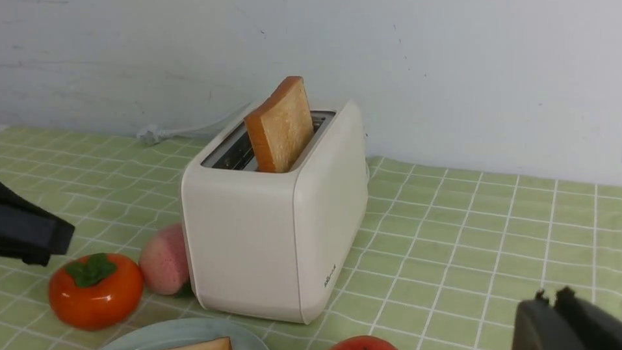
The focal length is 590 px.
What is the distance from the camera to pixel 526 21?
0.710m

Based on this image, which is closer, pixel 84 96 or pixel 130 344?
pixel 130 344

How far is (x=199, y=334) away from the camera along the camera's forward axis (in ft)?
1.830

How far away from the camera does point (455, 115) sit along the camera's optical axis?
802 mm

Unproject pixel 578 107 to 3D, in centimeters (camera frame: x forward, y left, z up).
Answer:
(73.1, -33.0, 8.4)

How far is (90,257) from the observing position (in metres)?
0.606

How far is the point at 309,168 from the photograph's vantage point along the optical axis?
508 millimetres

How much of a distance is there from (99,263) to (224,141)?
0.179 metres

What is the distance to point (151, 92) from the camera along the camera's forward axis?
3.305 feet

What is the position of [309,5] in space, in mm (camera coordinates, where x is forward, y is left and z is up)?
(816, 2, 231)

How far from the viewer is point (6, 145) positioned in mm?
1067

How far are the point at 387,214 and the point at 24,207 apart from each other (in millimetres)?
453

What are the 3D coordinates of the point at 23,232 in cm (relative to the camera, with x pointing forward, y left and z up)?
(39.2, 18.9, -3.8)

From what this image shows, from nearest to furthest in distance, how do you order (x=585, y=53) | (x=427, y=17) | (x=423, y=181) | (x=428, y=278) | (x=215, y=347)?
(x=215, y=347) → (x=428, y=278) → (x=585, y=53) → (x=427, y=17) → (x=423, y=181)

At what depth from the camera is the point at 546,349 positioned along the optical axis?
0.090m

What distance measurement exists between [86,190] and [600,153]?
0.710m

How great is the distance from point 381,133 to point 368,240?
22.0 centimetres

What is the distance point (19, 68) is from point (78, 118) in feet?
0.459

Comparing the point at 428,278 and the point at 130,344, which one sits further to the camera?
the point at 428,278

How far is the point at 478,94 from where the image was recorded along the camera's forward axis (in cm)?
77.6

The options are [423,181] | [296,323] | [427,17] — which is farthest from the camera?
[423,181]

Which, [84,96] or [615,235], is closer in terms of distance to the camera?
[615,235]

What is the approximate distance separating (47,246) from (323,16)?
20.78 inches
